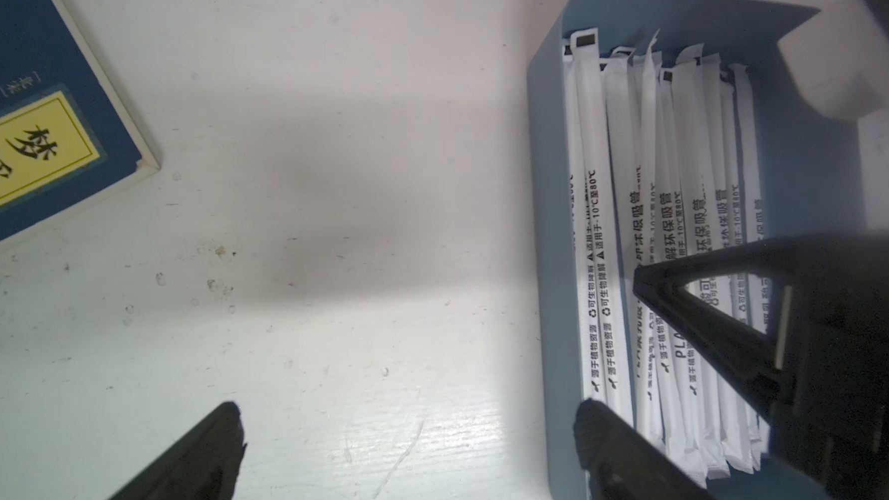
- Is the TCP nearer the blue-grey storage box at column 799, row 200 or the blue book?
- The blue book sits closer.
